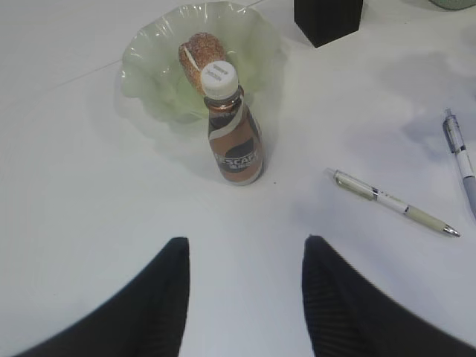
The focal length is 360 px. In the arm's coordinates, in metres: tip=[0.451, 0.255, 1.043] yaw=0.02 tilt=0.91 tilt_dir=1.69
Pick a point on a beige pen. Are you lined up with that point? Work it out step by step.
Beige pen: pixel (344, 180)
Going straight down, the gripper lands at: (278, 343)
Error right in the picture ≈ 0.083 m
Error up in the picture ≈ 0.165 m
Picture right, in the arm's axes = (cos(yaw), sin(yaw)) = (cos(0.02), sin(0.02)) = (1.000, 0.020)
Picture up, in the arm's axes = (-sin(yaw), cos(yaw)) = (-0.020, 1.000)
Move = error right × picture right + error up × picture up = 0.083 × (1.000, 0.020) + 0.165 × (-0.020, 1.000) = (0.080, 0.167) m
Goal = tip + move = (0.451, 0.255) + (0.080, 0.167) = (0.531, 0.422) m
Distance to move = √(0.080² + 0.167²) = 0.185 m
Lined up (within 0.02 m)? 0.185 ≥ 0.02, so no
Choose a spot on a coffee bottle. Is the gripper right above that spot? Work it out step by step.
Coffee bottle: pixel (233, 129)
Going straight down, the gripper lands at: (278, 343)
Error right in the picture ≈ -0.029 m
Error up in the picture ≈ 0.177 m
Picture right, in the arm's axes = (cos(yaw), sin(yaw)) = (cos(0.02), sin(0.02)) = (1.000, 0.020)
Picture up, in the arm's axes = (-sin(yaw), cos(yaw)) = (-0.020, 1.000)
Move = error right × picture right + error up × picture up = -0.029 × (1.000, 0.020) + 0.177 × (-0.020, 1.000) = (-0.033, 0.176) m
Goal = tip + move = (0.451, 0.255) + (-0.033, 0.176) = (0.418, 0.431) m
Distance to move = √((-0.033)² + 0.176²) = 0.179 m
Lined up (within 0.02 m)? 0.179 ≥ 0.02, so no
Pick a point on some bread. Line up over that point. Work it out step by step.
Bread: pixel (204, 48)
Going straight down, the gripper lands at: (278, 343)
Error right in the picture ≈ -0.077 m
Error up in the picture ≈ 0.341 m
Picture right, in the arm's axes = (cos(yaw), sin(yaw)) = (cos(0.02), sin(0.02)) = (1.000, 0.020)
Picture up, in the arm's axes = (-sin(yaw), cos(yaw)) = (-0.020, 1.000)
Move = error right × picture right + error up × picture up = -0.077 × (1.000, 0.020) + 0.341 × (-0.020, 1.000) = (-0.084, 0.339) m
Goal = tip + move = (0.451, 0.255) + (-0.084, 0.339) = (0.367, 0.594) m
Distance to move = √((-0.084)² + 0.339²) = 0.349 m
Lined up to begin with (within 0.02 m)? 0.349 ≥ 0.02, so no
